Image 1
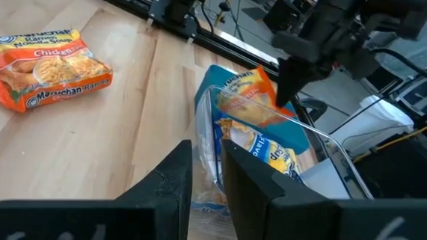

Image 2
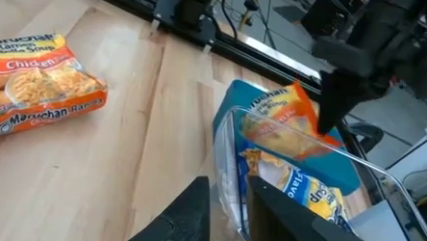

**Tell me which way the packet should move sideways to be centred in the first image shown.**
right

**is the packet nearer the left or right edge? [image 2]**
left

